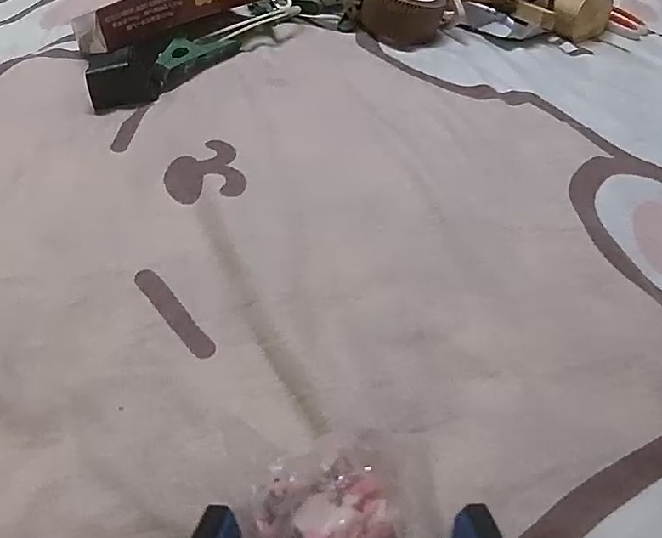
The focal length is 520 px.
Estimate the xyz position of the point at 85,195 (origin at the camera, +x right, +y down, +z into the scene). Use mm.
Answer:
(-88, -30, 175)

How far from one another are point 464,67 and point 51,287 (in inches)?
8.43

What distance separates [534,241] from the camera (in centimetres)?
17.3

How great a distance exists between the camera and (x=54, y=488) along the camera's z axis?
0.11m

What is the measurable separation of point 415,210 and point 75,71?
0.19 m

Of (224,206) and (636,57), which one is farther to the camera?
(636,57)

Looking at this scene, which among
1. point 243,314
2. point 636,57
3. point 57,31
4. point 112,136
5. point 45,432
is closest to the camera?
point 45,432

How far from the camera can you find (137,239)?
16.2 cm

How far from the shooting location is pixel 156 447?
0.12 m

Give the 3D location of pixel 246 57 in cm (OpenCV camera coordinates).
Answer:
(-4.0, -10.6, 24.0)

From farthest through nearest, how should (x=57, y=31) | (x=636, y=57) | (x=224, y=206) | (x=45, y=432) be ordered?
(x=636, y=57), (x=57, y=31), (x=224, y=206), (x=45, y=432)

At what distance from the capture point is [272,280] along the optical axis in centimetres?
15.4

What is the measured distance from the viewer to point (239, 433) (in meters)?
0.12

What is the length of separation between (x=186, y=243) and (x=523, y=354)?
10.8cm

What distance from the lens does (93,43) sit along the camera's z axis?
22.0cm

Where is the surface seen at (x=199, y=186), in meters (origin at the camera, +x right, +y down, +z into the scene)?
(-0.046, -0.030, 0.179)

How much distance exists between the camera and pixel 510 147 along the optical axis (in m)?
0.21

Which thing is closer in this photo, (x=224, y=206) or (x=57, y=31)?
(x=224, y=206)

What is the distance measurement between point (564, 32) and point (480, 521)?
31.9cm

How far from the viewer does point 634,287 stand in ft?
0.54

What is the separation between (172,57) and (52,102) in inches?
2.40

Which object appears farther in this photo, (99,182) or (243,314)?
(99,182)

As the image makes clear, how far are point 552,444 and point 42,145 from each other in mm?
220
